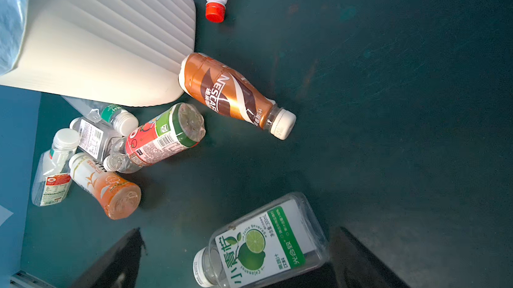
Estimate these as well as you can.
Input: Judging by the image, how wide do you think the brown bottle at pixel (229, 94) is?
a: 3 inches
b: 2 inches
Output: b: 2 inches
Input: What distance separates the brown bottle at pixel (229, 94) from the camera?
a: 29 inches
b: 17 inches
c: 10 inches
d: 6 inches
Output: c: 10 inches
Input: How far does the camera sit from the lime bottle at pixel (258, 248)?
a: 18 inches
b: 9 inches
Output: b: 9 inches
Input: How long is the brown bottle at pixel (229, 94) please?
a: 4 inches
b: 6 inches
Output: b: 6 inches
